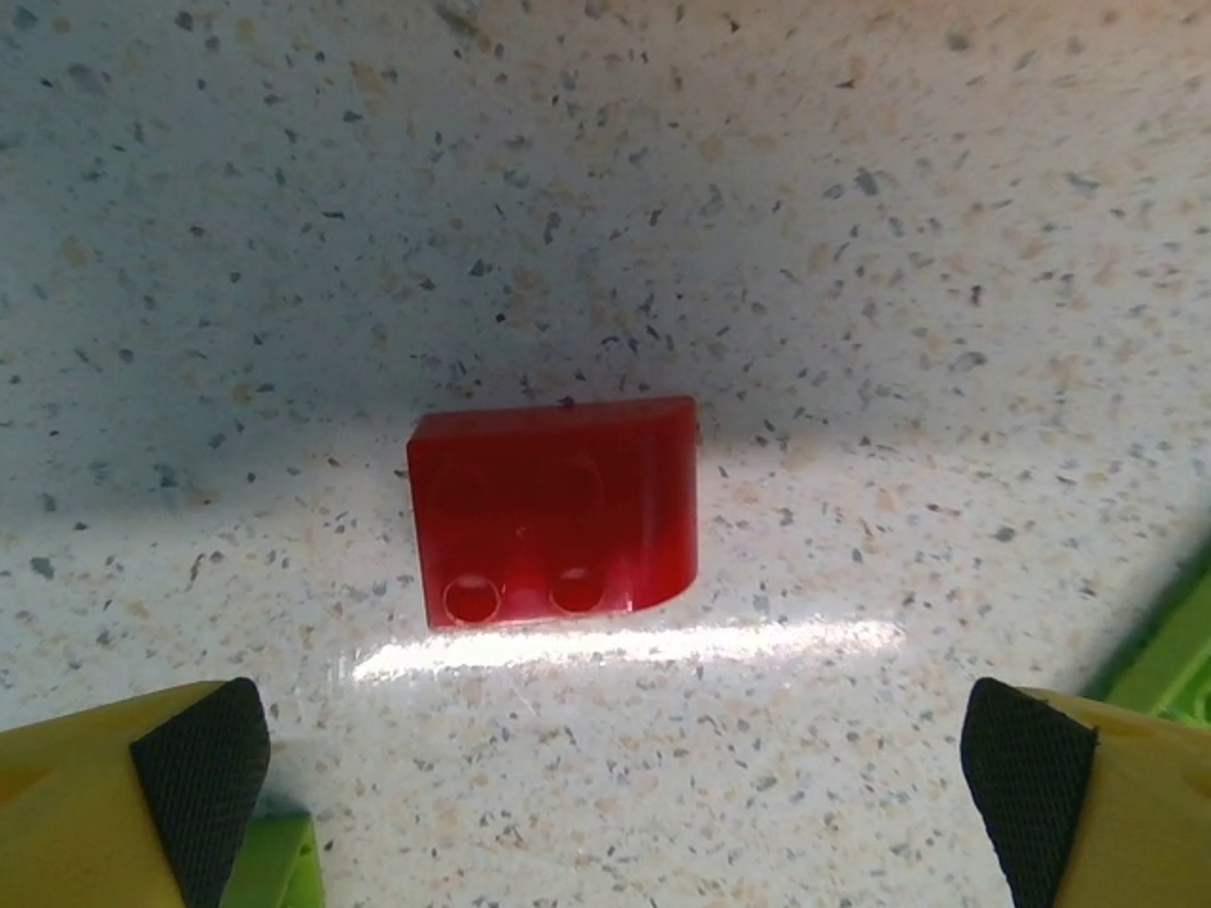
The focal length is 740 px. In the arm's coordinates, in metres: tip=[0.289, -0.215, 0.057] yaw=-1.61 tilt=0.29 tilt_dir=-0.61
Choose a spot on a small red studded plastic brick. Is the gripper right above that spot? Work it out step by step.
Small red studded plastic brick: pixel (555, 509)
Going straight down, the gripper lands at: (589, 627)
Gap right in the picture ≈ -0.005 m
Gap up in the picture ≈ 0.021 m
Picture right, in the arm's axes = (cos(yaw), sin(yaw)) = (cos(-1.61), sin(-1.61)) = (-0.039, -0.999)
Picture up, in the arm's axes = (-sin(yaw), cos(yaw)) = (0.999, -0.039)
Move = gap right × picture right + gap up × picture up = -0.005 × (-0.039, -0.999) + 0.021 × (0.999, -0.039) = (0.021, 0.004) m
Goal = tip + move = (0.289, -0.215) + (0.021, 0.004) = (0.310, -0.211) m
Distance to move = √(0.021² + 0.004²) = 0.021 m
Lined up (within 0.02 m)? 0.021 ≥ 0.02, so no
